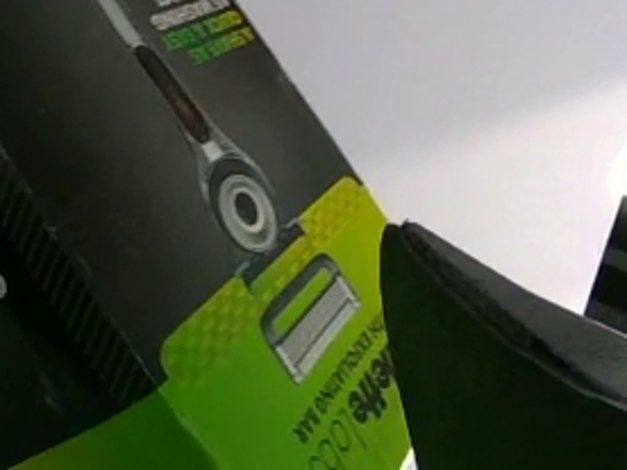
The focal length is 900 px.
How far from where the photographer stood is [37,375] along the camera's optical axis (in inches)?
5.57

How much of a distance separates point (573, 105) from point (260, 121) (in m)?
0.82

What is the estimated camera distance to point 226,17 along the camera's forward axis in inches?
7.74

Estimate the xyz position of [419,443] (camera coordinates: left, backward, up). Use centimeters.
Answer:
(-1.4, -13.5, -2.9)

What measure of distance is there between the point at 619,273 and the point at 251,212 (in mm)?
2502

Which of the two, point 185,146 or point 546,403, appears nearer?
point 546,403

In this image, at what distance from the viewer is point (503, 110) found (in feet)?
3.03

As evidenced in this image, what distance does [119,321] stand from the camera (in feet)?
0.43

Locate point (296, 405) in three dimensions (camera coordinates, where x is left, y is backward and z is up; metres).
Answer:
(0.003, -0.154, -0.028)

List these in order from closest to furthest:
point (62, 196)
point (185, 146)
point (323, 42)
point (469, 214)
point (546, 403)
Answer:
point (546, 403)
point (62, 196)
point (185, 146)
point (323, 42)
point (469, 214)

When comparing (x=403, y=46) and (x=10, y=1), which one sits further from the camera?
(x=403, y=46)

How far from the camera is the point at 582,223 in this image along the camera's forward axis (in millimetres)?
999

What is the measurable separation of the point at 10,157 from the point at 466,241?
2.745 ft

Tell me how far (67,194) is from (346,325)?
65 millimetres

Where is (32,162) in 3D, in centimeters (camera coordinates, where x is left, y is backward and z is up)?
(4.3, -13.4, 1.1)

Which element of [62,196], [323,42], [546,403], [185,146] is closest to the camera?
[546,403]

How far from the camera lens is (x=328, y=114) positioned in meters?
0.85

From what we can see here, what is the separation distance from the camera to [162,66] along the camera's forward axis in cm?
17.0

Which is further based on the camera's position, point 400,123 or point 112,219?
point 400,123

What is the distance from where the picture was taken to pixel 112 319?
132 mm

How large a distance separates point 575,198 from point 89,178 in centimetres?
89.9

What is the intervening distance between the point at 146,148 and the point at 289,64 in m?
0.68

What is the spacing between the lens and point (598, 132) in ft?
3.21
